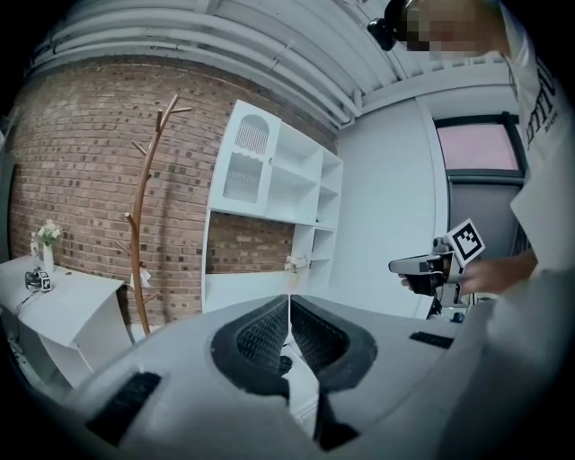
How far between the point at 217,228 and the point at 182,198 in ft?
1.03

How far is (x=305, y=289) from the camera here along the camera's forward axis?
101.3cm

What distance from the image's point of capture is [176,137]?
2.141 ft

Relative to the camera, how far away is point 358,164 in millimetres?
1323

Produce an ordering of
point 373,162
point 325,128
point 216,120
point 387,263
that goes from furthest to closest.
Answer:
point 325,128
point 373,162
point 387,263
point 216,120

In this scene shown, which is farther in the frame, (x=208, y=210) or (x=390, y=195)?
(x=390, y=195)

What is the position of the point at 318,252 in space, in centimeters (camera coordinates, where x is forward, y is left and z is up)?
(127.0, -28.9, -21.0)

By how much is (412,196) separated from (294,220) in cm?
104.0

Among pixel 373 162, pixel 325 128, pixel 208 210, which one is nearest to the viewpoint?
pixel 208 210

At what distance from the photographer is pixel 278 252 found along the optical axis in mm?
1202

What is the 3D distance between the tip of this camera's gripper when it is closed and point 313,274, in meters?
1.26

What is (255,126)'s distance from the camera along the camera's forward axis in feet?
2.16

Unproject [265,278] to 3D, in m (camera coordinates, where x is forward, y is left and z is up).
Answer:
(1.039, 0.180, -0.389)

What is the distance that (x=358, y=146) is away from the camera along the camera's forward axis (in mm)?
1327

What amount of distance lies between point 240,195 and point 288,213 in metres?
0.53

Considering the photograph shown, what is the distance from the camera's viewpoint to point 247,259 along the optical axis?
104.3cm

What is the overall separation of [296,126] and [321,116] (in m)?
0.44

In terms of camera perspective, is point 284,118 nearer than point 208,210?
No

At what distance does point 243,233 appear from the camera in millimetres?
1001

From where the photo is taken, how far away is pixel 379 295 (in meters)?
1.03

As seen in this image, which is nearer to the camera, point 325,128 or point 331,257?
point 331,257

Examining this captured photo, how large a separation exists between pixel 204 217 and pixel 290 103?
1408 mm

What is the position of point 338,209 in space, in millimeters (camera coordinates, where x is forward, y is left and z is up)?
(1150, -441, 179)

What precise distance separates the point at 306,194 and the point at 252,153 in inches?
21.42

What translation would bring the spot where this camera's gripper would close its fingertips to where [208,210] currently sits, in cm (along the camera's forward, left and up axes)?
(47.8, 38.3, 14.5)

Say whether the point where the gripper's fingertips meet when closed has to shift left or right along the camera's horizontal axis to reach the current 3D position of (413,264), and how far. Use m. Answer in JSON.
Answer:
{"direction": "right", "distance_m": 0.235}

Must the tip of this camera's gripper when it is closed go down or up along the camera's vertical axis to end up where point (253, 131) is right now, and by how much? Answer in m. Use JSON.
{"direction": "up", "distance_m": 0.609}
